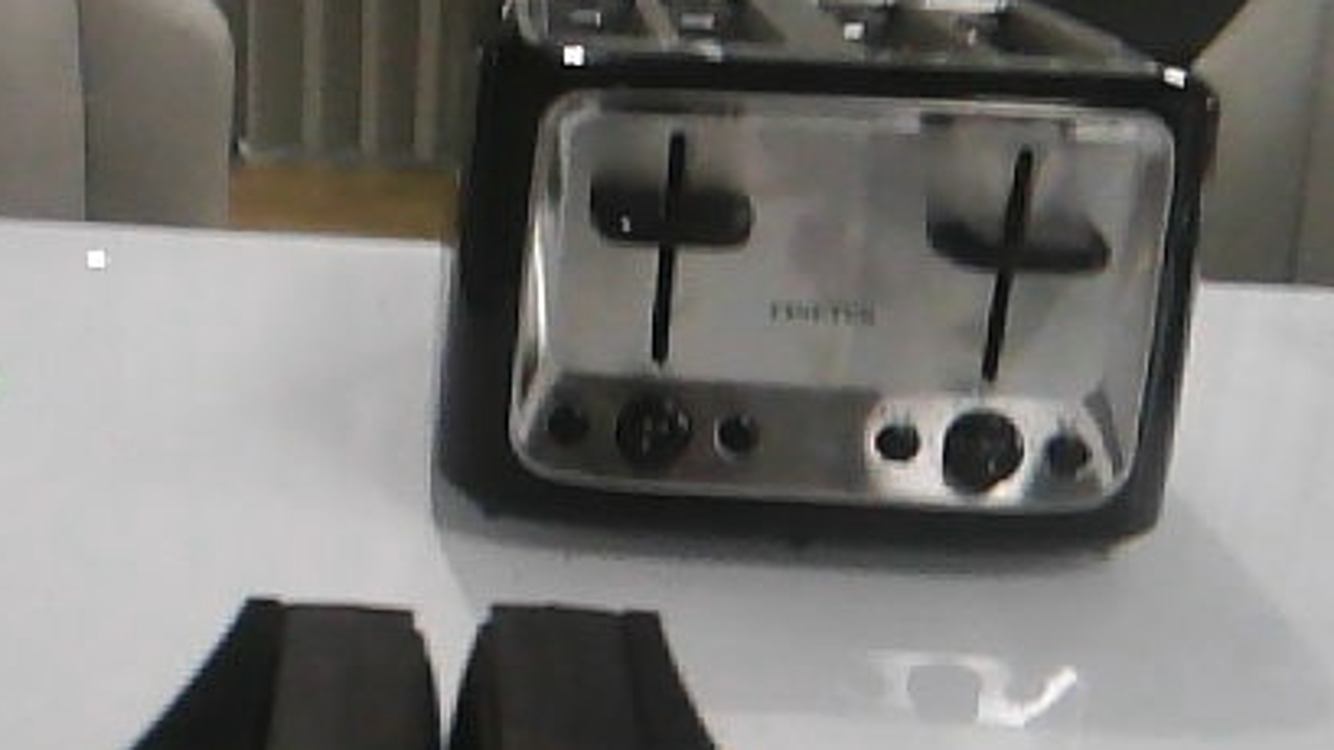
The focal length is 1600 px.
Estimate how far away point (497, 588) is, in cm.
55.4
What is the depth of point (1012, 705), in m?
0.497
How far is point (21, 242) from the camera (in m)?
0.901
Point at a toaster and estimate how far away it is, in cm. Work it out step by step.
Location: (830, 259)
Edges: (458, 230), (1190, 287)
Apparent span = √((1190 − 458)² + (287 − 230)²) = 734 px
Actual span ≈ 25.1 cm
Depth = focal length × actual span / apparent span = 1600 × 25.1 / 734 = 54.7 cm
